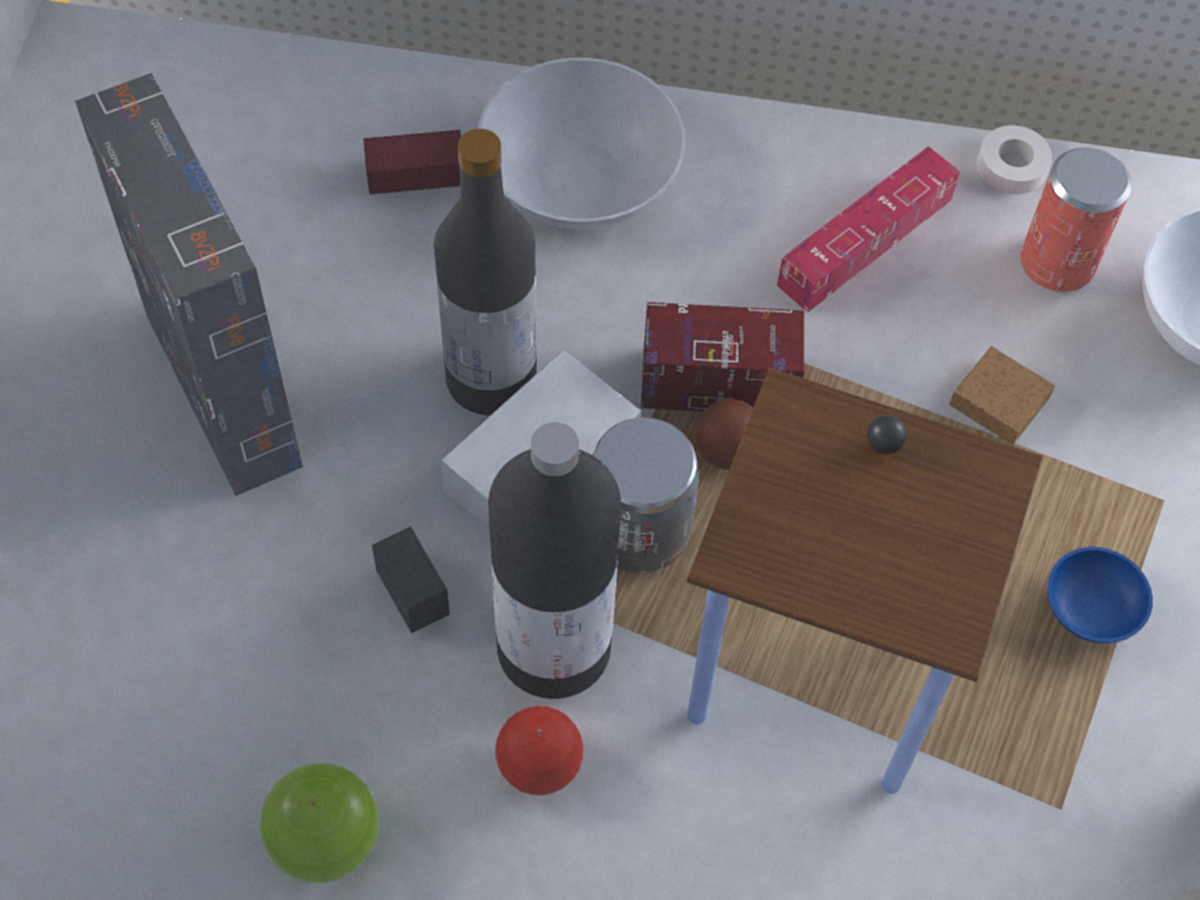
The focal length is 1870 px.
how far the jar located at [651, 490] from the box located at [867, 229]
About 1.2 ft
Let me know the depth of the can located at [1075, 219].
About 5.0 ft
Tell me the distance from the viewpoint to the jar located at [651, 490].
About 4.5 ft
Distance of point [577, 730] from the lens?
About 4.4 ft
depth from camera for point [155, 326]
About 5.0 ft
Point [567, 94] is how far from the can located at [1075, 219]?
About 1.5 ft
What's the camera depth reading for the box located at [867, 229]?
About 5.2 ft
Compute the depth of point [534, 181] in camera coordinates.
About 5.4 ft
